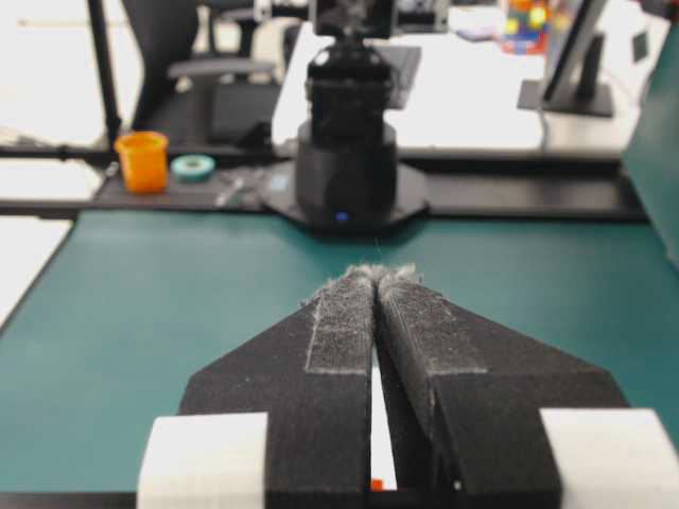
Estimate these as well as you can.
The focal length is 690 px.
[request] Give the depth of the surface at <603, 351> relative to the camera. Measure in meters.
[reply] About 0.620 m.
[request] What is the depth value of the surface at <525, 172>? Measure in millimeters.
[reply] About 958 mm.
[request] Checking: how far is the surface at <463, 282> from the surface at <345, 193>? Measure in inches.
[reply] About 6.6 in.
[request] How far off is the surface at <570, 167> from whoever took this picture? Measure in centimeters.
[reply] About 96.3 cm.
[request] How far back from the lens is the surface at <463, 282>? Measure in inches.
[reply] About 28.0 in.
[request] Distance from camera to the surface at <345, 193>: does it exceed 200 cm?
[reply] No.
